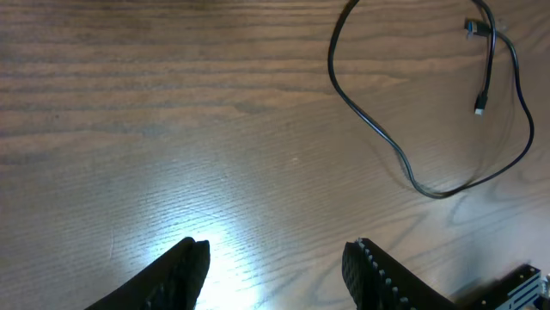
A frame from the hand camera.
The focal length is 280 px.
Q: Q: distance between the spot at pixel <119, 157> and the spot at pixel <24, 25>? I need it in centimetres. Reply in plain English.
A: Straight line: 10.3 cm.
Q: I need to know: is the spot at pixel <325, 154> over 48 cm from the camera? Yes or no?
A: No
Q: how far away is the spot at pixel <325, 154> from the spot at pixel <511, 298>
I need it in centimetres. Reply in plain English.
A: Roughly 46.8 cm.
